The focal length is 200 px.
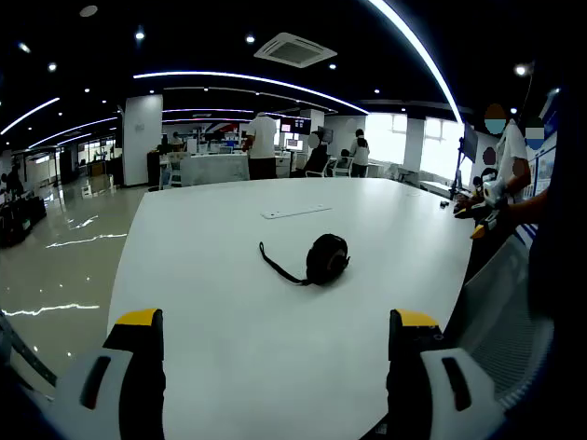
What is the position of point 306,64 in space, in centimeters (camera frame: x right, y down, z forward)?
(27.0, -284.5, 274.8)

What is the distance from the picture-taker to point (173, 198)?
2.738 ft

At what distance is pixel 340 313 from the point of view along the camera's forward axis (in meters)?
0.305

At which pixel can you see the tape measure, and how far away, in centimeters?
(328, 257), 34.4 centimeters

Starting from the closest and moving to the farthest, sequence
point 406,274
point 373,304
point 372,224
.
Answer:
point 373,304 → point 406,274 → point 372,224

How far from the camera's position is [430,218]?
89.2 centimetres

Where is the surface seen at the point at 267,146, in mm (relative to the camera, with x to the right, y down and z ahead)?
(-414, -1207, 3045)

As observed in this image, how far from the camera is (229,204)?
2.584ft

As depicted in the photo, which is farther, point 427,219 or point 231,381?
point 427,219

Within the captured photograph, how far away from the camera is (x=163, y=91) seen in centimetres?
387.3

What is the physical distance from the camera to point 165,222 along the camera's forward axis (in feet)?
1.879

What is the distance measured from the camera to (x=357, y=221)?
74.0 centimetres

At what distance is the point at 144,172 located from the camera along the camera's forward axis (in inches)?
171.31

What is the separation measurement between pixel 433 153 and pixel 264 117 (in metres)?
4.698

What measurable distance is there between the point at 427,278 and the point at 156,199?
1111 millimetres

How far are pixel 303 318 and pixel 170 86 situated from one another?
604.9 centimetres

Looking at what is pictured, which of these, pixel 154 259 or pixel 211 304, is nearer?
pixel 211 304

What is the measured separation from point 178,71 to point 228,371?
476.4cm
